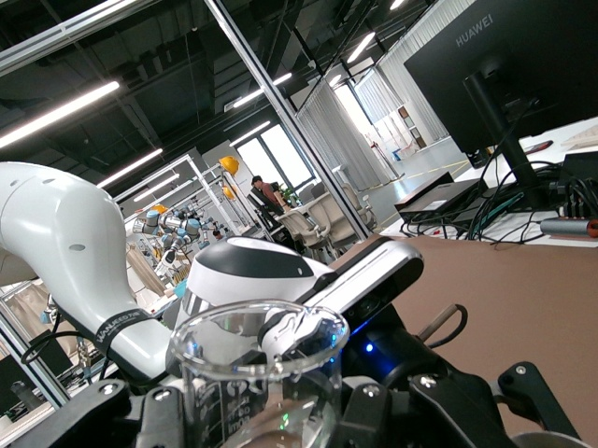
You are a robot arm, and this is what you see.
### The spot at pixel <544, 33> — depth?
(a) 82 inches
(b) 26 inches
(c) 15 inches
(d) 46 inches
(b)

### The spot at pixel <95, 417> — depth?
(a) 2 inches
(b) 4 inches
(c) 8 inches
(b)

### The spot at pixel <431, 210> — depth?
(a) 22 inches
(b) 42 inches
(b)

### The spot at pixel <225, 402> — depth?
(a) 4 inches
(b) 7 inches
(a)

### The spot at pixel <491, 98> — depth?
(a) 47 inches
(b) 30 inches
(c) 20 inches
(b)

### The spot at pixel <231, 276> — depth?
(a) 10 inches
(b) 2 inches
(c) 6 inches
(d) 3 inches
(a)

